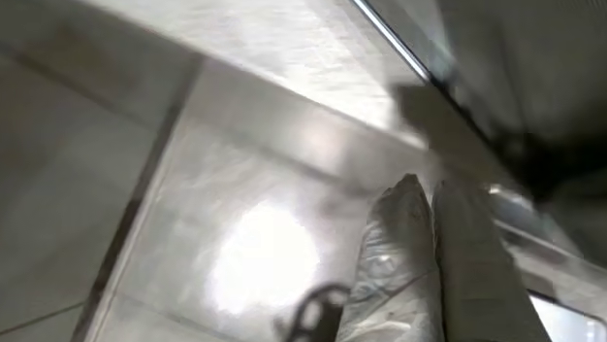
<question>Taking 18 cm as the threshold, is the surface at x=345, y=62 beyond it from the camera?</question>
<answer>yes</answer>
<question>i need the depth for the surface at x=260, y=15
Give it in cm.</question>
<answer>37.1 cm</answer>
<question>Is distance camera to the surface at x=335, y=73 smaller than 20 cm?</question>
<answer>no</answer>
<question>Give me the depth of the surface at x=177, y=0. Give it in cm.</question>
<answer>37.4 cm</answer>
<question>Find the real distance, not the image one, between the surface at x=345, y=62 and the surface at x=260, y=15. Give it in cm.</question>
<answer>5.4 cm</answer>
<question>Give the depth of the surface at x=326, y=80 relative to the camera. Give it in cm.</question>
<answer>36.6 cm</answer>
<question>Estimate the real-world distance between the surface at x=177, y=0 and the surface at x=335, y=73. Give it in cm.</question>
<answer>9.7 cm</answer>
